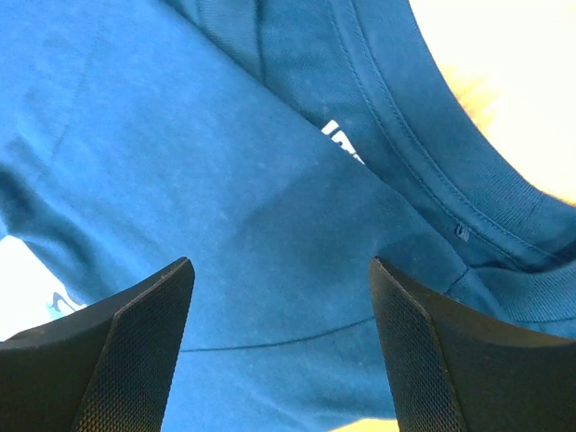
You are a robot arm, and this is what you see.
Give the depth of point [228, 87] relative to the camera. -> 0.152 m.
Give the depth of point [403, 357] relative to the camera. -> 0.104 m.
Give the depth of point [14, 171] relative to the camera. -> 0.209 m.
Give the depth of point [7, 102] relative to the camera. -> 0.201 m.
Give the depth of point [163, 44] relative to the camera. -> 0.157 m.
